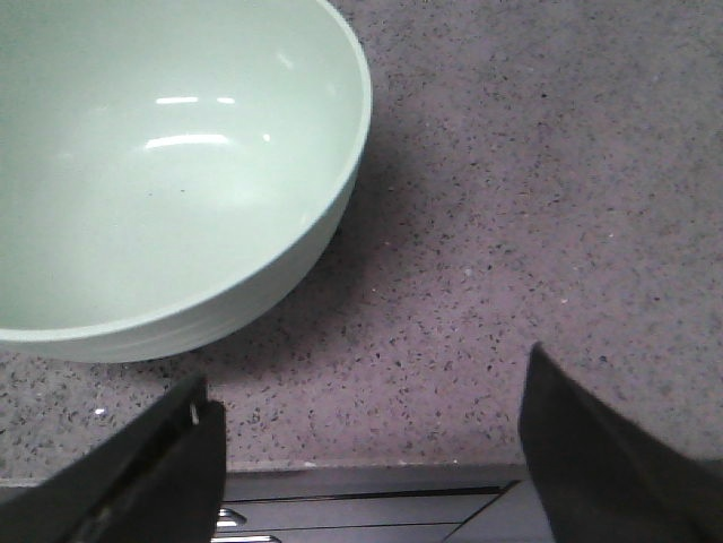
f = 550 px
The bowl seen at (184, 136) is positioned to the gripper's left.
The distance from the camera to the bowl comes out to 310 mm.
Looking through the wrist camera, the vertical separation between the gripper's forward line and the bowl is 25 mm up.
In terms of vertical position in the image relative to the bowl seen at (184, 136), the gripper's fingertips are further down.
